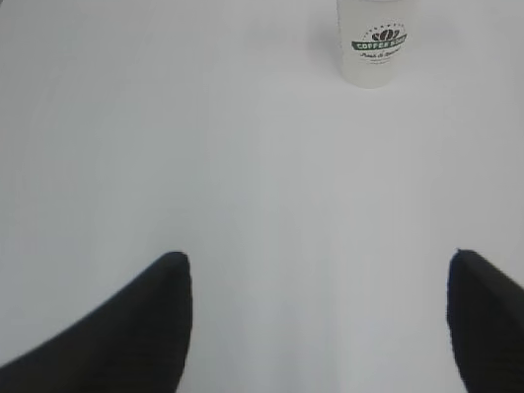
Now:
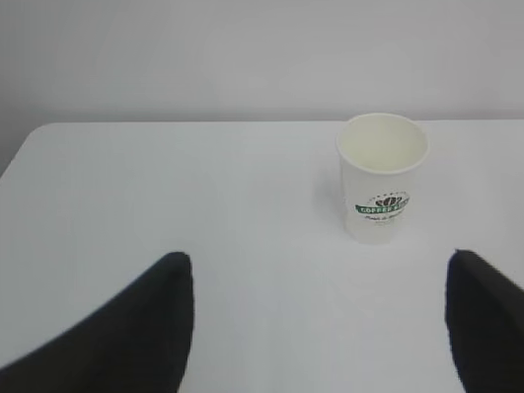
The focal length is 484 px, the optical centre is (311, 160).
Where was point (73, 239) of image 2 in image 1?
[68, 82]
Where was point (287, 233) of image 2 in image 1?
[283, 78]
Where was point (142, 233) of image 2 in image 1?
[137, 77]
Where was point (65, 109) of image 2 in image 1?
out of view
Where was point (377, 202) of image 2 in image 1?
[373, 36]
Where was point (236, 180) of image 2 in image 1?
[229, 29]
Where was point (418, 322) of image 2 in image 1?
[411, 152]
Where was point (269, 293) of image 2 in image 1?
[267, 130]
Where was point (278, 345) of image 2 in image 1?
[276, 171]
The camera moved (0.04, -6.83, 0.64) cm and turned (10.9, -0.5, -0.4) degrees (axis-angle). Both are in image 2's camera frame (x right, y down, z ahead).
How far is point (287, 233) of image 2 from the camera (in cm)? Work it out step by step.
Same point in image 1: (283, 78)
Lens distortion: small
With the camera's turn undone = (283, 78) rotated by (-10.9, 0.5, 0.4) degrees = (288, 171)
Shift in y = 171 - 233 = -62 px
Pixels from centre = 171 - 160 = 11 px
Depth = (focal length · move down - pixels from centre · move ahead) / shift = (484 · (-6.83) - 11 · 0.64) / (-62) = (-3305.72 - 7.04) / (-62) = -3312.76 / (-62) = 53.4 cm
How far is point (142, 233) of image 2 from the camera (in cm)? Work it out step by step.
Same point in image 1: (137, 77)
Lens distortion: small
With the camera's turn undone = (137, 77) rotated by (-10.9, 0.5, 0.4) degrees = (144, 169)
Shift in y = 169 - 233 = -64 px
Pixels from centre = 169 - 160 = 9 px
Depth = (focal length · move down - pixels from centre · move ahead) / shift = (484 · (-6.83) - 9 · 0.64) / (-64) = (-3305.72 - 5.76) / (-64) = -3311.48 / (-64) = 51.7 cm
